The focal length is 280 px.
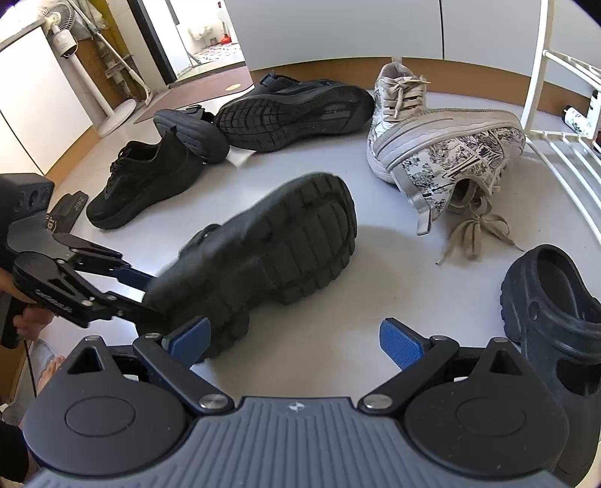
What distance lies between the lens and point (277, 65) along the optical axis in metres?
0.586

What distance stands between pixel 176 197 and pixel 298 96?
29.3cm

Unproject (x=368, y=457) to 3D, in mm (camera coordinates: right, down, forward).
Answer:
(12, 36, 39)

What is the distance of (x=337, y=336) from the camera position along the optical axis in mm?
272

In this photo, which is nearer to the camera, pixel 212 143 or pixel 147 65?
pixel 212 143

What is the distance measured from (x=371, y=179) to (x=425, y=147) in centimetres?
15.4

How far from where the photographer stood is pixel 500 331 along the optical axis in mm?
225

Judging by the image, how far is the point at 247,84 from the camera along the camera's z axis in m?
0.825

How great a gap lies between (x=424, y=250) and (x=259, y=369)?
8.97 inches

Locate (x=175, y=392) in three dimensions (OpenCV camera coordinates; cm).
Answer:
(-3.2, 3.5, 6.0)

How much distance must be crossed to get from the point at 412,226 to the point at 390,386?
300mm

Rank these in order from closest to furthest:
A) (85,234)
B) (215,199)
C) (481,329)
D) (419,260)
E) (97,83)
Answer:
(481,329) → (419,260) → (215,199) → (85,234) → (97,83)

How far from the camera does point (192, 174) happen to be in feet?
1.578

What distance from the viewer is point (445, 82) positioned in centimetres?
51.0

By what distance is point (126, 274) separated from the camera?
0.237 meters

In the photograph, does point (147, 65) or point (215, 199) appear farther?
point (147, 65)

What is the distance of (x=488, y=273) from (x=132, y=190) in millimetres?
578

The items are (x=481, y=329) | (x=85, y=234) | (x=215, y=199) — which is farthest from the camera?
(x=85, y=234)

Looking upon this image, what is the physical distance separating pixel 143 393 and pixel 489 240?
36.6cm

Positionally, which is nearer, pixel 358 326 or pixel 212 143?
pixel 358 326

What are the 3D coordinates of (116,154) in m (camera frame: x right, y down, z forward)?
(-0.650, -0.360, 0.783)

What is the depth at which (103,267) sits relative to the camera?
0.225 meters

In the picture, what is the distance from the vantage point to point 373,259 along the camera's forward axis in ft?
1.032
